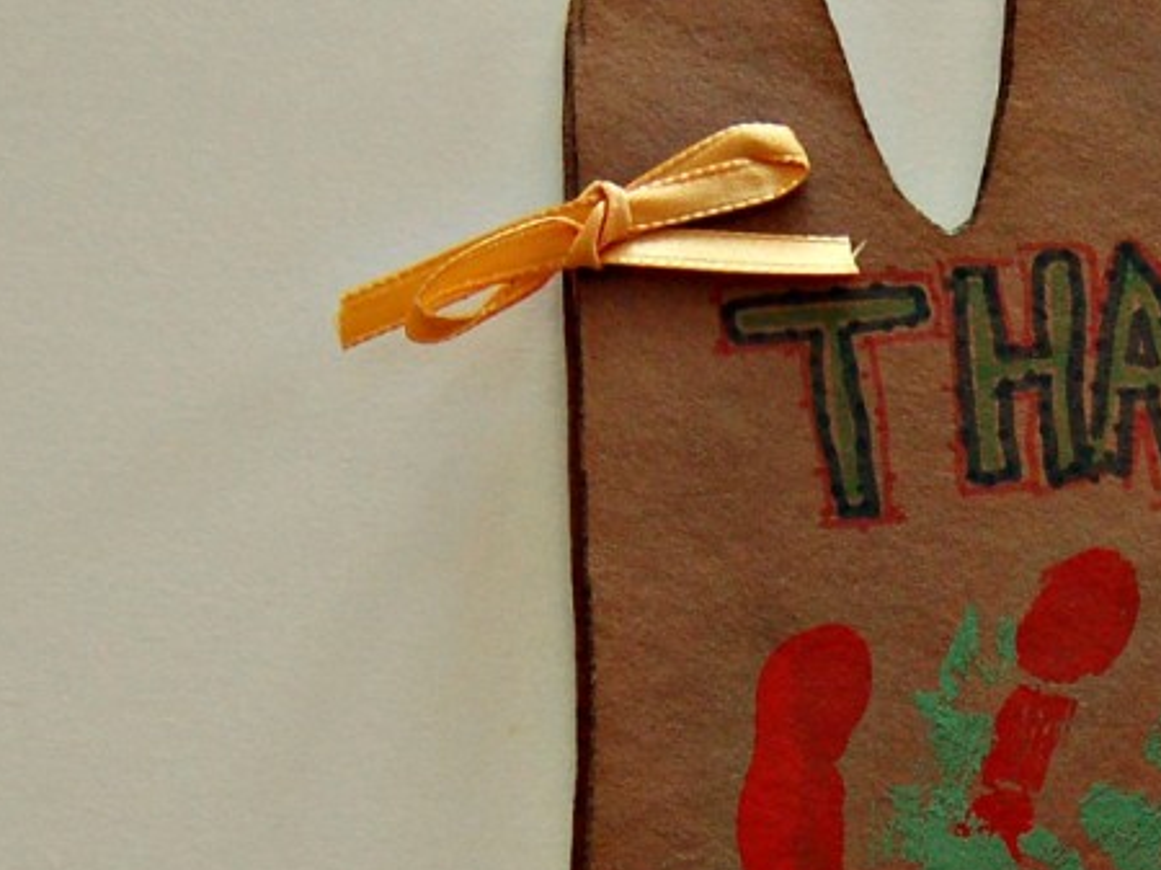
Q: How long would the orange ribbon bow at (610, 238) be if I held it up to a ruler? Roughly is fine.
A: 68 millimetres
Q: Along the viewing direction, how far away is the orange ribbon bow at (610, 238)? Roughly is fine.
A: 509 millimetres
